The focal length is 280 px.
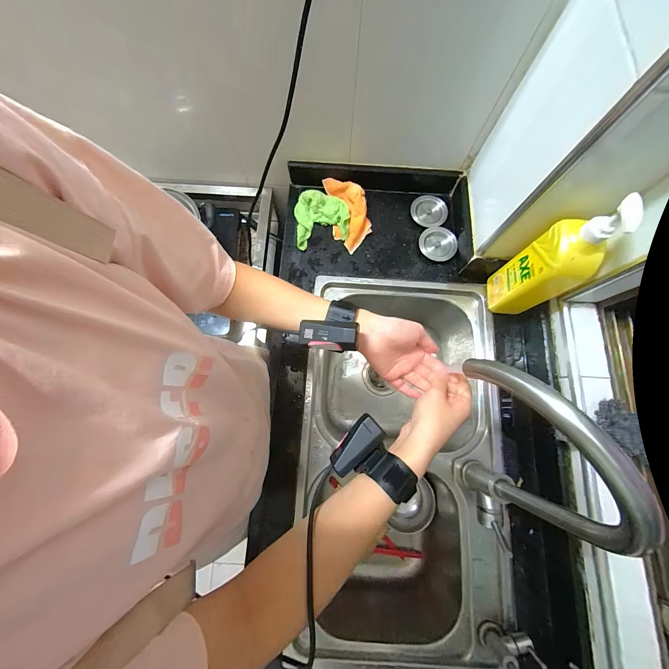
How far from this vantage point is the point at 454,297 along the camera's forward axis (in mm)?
638

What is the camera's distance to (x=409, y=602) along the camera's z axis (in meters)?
0.591

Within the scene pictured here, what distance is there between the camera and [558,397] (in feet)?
0.798

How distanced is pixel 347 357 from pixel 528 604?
23.19 inches

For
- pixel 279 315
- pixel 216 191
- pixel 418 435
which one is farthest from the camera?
pixel 216 191

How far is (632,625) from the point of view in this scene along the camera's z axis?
1.374 ft

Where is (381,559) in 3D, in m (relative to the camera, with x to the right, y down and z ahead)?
(0.110, 0.531, 0.667)

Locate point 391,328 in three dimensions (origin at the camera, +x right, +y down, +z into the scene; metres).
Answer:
(0.073, -0.008, 0.361)

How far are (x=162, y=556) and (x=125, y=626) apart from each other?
37mm

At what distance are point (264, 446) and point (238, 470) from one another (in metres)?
0.081

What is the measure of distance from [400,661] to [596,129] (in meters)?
0.823

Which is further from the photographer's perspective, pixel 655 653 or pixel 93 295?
pixel 655 653

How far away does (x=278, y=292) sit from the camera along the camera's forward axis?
36.0 cm

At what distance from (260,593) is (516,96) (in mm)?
776

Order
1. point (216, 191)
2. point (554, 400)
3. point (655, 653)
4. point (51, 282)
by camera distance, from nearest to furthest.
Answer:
point (51, 282)
point (554, 400)
point (655, 653)
point (216, 191)

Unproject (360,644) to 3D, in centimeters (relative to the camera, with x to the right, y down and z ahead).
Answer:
(4.5, 53.7, 49.0)

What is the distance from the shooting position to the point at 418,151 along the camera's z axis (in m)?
0.712

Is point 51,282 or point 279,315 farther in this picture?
point 279,315

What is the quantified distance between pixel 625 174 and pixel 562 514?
459mm

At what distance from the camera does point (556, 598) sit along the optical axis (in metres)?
0.465

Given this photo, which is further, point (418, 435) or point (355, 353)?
point (355, 353)

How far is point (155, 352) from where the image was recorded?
0.712 ft

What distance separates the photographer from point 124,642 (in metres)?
0.180
